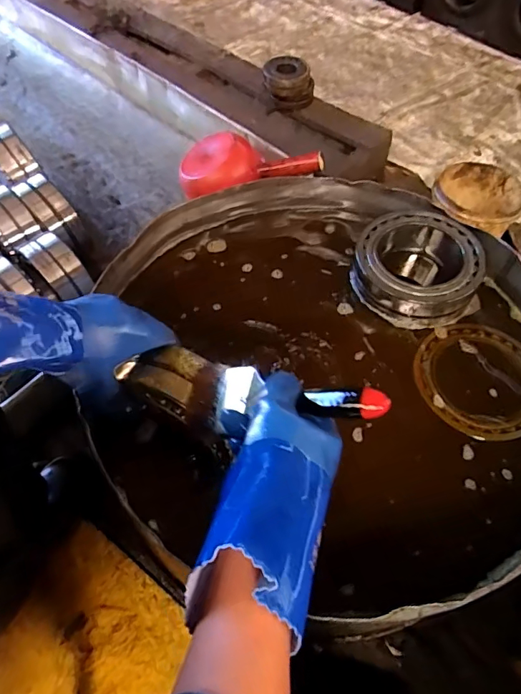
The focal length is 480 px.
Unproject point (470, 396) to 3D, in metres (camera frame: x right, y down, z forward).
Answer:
(0.241, 0.057, 0.548)

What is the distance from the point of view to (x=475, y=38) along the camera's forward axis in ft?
4.484

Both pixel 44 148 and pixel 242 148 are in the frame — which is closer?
pixel 242 148

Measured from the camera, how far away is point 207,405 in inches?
17.28

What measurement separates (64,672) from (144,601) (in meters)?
0.125

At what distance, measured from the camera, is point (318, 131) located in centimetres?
106.1

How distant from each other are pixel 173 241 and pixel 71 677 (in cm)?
58.6

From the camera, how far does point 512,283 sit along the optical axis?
597mm

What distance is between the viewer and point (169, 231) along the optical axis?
0.619m

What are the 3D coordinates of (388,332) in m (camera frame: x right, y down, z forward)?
(0.158, -0.018, 0.589)

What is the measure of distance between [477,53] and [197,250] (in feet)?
3.933

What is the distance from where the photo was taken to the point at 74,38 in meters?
1.043

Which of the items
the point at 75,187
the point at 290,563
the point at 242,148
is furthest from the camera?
the point at 75,187

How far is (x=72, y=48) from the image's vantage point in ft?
3.473

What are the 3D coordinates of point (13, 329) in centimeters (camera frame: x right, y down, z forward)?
(-19.3, -1.4, 37.4)

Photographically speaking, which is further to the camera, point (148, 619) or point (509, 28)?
point (509, 28)

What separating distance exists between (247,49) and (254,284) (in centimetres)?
102.8

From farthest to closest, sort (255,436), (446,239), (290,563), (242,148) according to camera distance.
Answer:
(242,148)
(446,239)
(255,436)
(290,563)

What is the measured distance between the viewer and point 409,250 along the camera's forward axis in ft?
2.078

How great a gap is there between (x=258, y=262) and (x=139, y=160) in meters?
0.498

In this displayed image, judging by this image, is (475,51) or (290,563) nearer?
(290,563)

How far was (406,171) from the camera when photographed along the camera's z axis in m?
1.108

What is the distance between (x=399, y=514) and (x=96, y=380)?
0.321 meters
